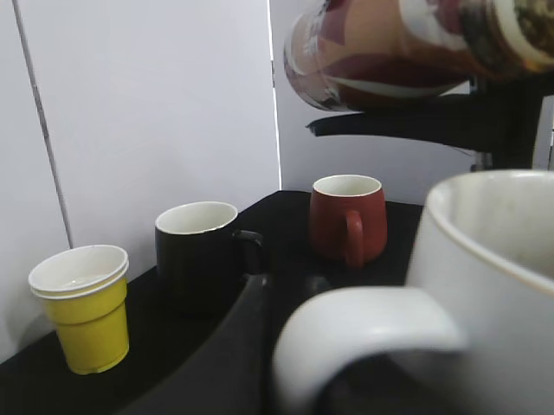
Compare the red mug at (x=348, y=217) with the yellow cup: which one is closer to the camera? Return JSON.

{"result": "yellow cup"}

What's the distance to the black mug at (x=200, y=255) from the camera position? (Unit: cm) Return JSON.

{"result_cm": 39.8}

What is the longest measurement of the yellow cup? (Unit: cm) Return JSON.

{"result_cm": 10.4}

